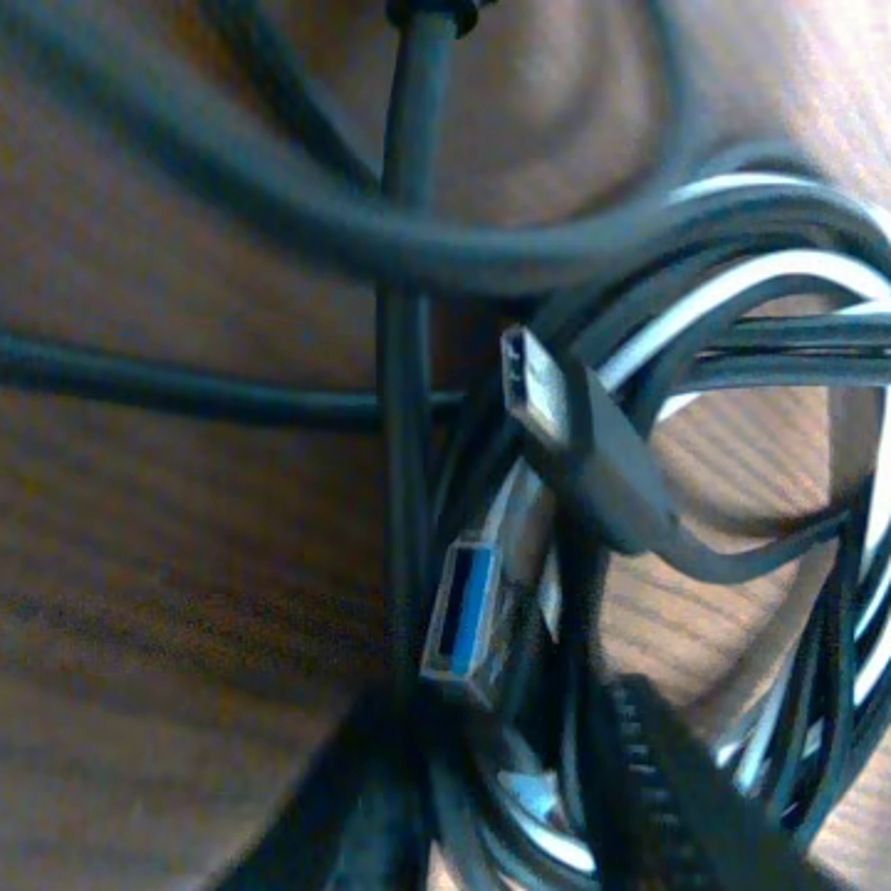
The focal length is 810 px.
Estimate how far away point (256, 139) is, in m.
0.077
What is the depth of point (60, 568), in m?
0.075
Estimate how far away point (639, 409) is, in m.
0.098
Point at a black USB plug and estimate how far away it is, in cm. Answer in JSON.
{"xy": [587, 449], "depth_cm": 8.3}
